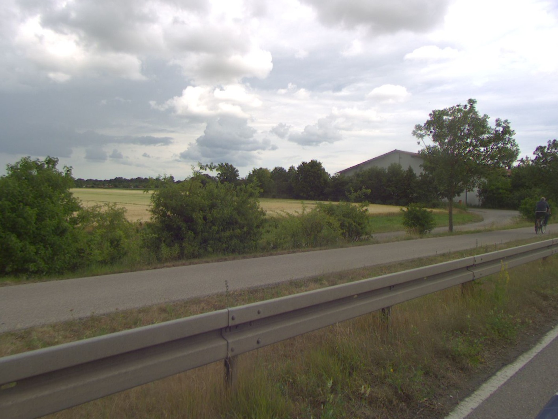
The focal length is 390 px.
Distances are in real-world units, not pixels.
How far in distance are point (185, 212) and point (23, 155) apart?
4.08 meters

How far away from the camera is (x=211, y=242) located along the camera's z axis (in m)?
10.2

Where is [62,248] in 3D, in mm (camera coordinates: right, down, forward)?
(-4709, 814, 8287)

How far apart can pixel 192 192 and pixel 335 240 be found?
6150mm

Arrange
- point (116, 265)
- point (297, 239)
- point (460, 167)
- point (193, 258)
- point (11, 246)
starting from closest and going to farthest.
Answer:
point (11, 246), point (116, 265), point (193, 258), point (297, 239), point (460, 167)

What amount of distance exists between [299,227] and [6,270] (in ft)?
29.2

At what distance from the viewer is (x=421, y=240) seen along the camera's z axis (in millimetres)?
15234

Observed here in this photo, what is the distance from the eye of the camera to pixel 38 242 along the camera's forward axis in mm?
7576

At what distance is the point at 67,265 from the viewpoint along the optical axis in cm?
808

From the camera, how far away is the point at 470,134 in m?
19.7

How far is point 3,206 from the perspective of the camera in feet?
23.4

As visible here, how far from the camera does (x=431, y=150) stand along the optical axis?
70.9 feet

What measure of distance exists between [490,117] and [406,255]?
46.4 ft

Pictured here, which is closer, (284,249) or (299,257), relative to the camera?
(299,257)

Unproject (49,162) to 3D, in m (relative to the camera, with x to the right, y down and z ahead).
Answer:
(-5.27, -1.03, 8.64)

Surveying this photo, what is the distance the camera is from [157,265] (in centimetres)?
870

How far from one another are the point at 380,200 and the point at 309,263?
5580cm

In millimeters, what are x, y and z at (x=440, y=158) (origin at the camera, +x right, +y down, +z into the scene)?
(8089, -2471, 20237)

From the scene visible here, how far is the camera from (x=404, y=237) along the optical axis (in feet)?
52.2

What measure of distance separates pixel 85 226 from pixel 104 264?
134cm

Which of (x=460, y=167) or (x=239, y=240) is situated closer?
(x=239, y=240)

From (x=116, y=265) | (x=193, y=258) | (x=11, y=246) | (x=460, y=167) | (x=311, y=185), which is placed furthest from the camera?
(x=311, y=185)

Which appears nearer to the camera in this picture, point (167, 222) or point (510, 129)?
point (167, 222)
